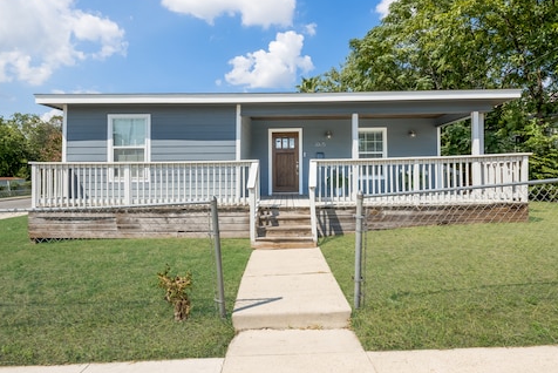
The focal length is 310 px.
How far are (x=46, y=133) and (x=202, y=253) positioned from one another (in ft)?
160

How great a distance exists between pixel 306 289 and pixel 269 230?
239cm

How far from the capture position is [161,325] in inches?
112

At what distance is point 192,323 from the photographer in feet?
9.53

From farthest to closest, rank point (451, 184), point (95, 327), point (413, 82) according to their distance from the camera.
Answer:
point (413, 82), point (451, 184), point (95, 327)

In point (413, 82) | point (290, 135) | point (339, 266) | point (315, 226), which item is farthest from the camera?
point (413, 82)

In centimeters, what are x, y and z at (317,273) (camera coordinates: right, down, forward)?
(50, 114, 411)

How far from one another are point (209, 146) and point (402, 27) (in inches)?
505

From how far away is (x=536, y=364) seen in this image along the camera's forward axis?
7.31ft

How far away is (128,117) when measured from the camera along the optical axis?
772 cm

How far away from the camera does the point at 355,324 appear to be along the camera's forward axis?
287cm

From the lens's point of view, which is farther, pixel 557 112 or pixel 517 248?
pixel 557 112

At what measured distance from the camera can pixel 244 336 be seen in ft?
9.17

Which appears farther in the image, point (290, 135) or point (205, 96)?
point (290, 135)

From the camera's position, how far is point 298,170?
361 inches

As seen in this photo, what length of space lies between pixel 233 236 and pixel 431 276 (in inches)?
147

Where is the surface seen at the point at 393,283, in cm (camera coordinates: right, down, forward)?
(134, 113, 368)

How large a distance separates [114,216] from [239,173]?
2.68 meters

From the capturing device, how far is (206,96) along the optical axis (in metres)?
7.44

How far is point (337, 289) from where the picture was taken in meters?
3.53

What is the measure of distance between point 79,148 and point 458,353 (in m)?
8.46

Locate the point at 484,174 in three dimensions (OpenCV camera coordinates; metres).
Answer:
(4.22, -0.26, 6.44)

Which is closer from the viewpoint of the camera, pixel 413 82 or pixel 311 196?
pixel 311 196
